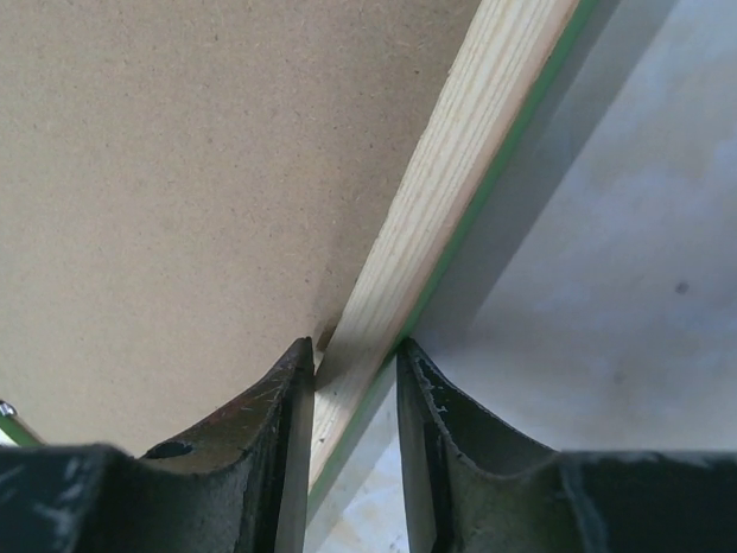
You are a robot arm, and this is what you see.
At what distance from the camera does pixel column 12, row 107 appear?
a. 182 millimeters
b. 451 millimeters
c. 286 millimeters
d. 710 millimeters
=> a. 182 millimeters
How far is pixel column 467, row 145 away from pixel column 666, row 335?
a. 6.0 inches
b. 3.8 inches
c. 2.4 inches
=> c. 2.4 inches
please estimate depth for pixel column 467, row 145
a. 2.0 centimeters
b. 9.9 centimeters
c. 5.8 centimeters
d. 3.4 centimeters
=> b. 9.9 centimeters
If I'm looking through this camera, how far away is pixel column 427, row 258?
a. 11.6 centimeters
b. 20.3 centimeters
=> a. 11.6 centimeters
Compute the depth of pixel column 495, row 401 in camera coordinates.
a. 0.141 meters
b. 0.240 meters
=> a. 0.141 meters
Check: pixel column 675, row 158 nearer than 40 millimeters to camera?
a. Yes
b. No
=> b. No
